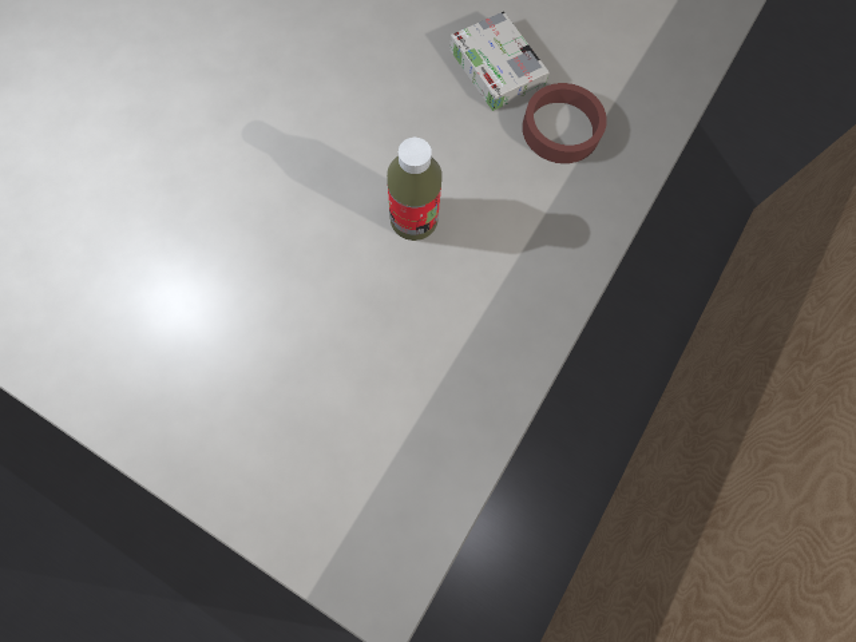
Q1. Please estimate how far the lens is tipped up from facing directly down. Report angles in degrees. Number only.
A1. 17

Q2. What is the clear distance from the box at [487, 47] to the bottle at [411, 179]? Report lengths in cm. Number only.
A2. 14

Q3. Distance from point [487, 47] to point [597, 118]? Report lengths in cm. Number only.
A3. 16

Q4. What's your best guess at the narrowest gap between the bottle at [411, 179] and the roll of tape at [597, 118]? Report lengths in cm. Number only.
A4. 14

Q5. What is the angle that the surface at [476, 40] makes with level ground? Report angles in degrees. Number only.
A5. 0

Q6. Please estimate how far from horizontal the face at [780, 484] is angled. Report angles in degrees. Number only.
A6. 90

